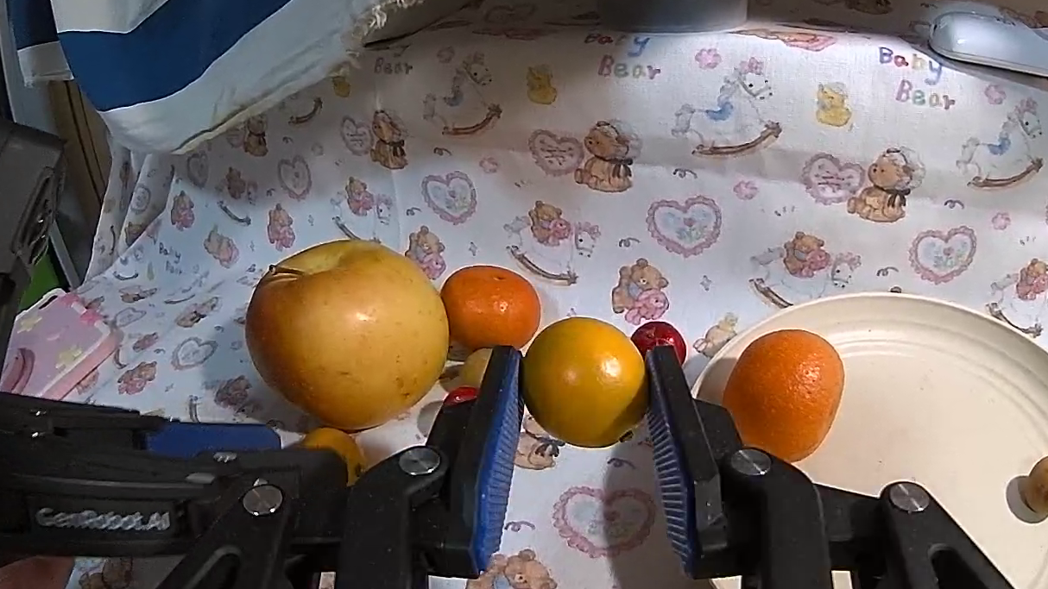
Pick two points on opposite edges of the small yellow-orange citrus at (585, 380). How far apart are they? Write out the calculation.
Actual size ≈ 2.9 cm
Opposite edges: (585, 317), (585, 448)
Apparent size = 448 - 317 = 131 px
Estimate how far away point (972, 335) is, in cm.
20.1
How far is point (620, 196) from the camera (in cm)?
25.4
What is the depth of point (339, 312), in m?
0.178
